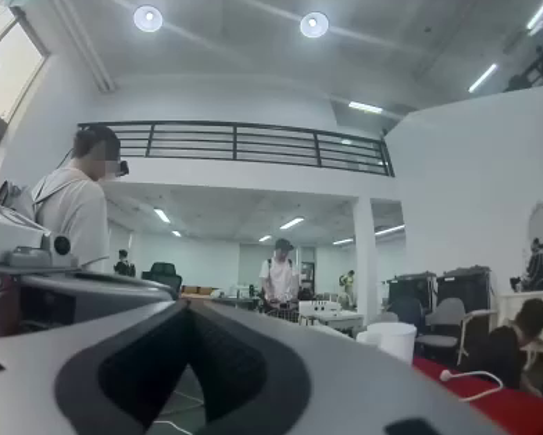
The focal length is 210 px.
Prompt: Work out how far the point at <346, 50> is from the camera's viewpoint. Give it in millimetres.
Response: 3608 mm

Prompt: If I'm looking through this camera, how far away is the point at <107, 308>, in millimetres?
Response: 87 mm

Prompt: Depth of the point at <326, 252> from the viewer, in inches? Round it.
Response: 230 in

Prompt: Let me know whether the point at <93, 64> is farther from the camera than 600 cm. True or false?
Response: false

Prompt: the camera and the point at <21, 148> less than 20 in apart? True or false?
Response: false

